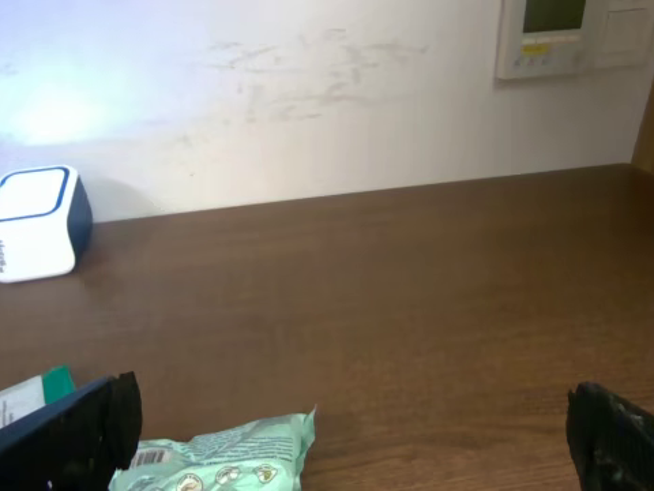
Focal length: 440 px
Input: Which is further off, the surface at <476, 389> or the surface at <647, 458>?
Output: the surface at <476, 389>
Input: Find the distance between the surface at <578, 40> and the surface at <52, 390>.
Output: 69.8 centimetres
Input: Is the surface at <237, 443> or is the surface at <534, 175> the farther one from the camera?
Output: the surface at <534, 175>
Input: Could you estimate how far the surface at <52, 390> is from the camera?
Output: 32.2 centimetres
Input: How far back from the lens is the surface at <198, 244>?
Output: 53.3 centimetres
